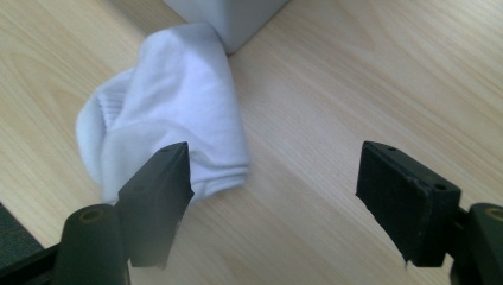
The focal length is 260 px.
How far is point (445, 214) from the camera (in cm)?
6.6
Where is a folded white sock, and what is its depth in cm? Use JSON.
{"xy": [169, 121], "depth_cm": 13.7}
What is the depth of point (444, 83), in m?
0.18
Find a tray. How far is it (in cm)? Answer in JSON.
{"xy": [229, 18], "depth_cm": 13.8}
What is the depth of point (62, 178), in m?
0.16
